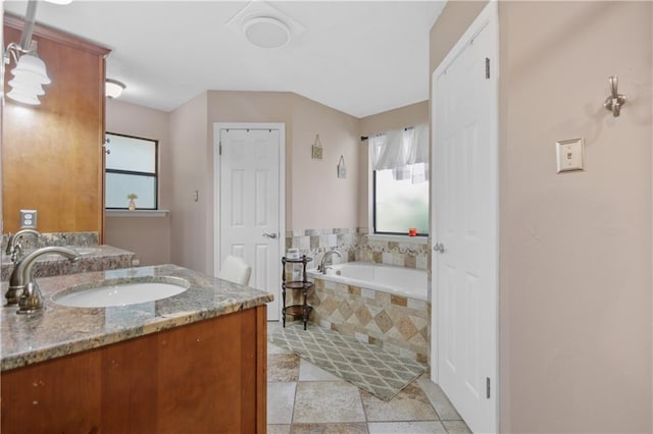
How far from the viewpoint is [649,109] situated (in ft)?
2.76

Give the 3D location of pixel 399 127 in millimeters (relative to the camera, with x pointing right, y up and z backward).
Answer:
(886, 1085, -3736)

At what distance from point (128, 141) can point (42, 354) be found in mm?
3561

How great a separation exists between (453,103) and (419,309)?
1.43 meters

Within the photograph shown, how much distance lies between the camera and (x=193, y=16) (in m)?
2.03

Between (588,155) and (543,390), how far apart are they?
0.84 metres

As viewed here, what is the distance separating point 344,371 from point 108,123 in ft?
11.4

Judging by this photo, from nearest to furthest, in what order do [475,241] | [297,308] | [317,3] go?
[475,241] < [317,3] < [297,308]

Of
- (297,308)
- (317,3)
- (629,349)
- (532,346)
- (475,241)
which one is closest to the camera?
(629,349)

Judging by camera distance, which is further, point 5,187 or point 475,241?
point 5,187

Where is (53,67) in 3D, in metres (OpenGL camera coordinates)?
(-1.86, 1.02, -2.10)

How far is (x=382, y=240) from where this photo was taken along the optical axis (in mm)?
3836

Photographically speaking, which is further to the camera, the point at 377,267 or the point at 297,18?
the point at 377,267

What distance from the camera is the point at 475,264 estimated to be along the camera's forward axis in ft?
4.95

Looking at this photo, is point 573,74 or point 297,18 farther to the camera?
point 297,18

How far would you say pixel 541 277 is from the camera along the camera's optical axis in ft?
3.65

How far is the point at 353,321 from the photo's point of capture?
2750 mm

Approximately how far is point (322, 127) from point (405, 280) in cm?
200

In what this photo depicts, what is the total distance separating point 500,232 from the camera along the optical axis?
1305 mm

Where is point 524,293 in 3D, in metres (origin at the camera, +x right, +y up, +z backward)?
(0.76, -0.30, -1.18)

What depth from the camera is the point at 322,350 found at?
98.6 inches

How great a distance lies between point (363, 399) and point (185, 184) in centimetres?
294

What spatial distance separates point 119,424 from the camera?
2.42 ft
